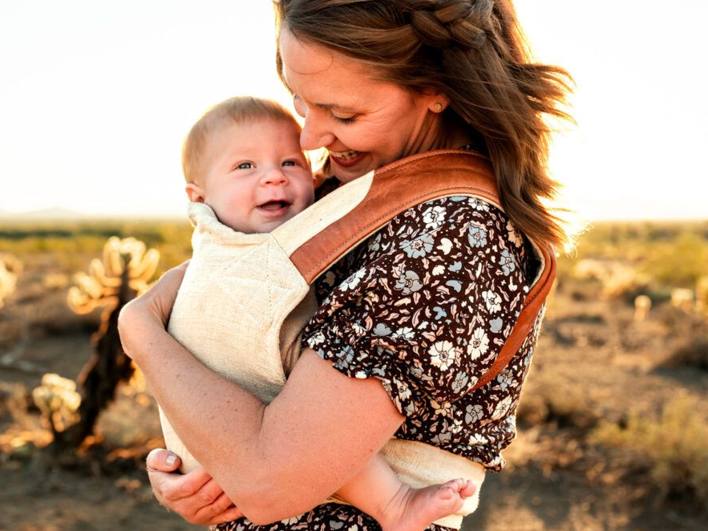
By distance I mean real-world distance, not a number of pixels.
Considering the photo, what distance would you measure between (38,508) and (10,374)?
484 centimetres

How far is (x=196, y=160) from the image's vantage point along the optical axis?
2.36 m

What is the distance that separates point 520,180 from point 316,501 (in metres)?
0.85

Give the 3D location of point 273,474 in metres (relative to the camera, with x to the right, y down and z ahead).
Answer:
(-0.16, 0.42, 1.51)

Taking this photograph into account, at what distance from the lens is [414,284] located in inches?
59.6

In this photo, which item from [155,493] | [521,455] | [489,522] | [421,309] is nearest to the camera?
[421,309]

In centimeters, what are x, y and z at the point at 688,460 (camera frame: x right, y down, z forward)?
(309, 180, 689)

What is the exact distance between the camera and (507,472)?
25.1 feet

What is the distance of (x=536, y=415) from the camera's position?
881 cm

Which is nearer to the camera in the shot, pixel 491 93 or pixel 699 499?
pixel 491 93

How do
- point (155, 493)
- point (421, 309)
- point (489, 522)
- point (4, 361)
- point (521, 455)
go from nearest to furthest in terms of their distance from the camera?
1. point (421, 309)
2. point (155, 493)
3. point (489, 522)
4. point (521, 455)
5. point (4, 361)

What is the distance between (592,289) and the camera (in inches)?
757

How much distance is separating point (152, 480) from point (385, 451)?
2.14 ft

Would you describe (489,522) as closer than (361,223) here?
No

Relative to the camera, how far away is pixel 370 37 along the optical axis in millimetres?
1628

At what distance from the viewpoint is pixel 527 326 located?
66.5 inches

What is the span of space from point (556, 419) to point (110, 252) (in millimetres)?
5651

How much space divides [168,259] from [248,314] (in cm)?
1527

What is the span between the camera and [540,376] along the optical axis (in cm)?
976

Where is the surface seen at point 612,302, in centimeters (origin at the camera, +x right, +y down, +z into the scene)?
(612, 88, 1754)

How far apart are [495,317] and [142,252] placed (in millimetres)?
5647

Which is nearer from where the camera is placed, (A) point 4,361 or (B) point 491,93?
(B) point 491,93

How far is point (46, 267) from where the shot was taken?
88.3 feet
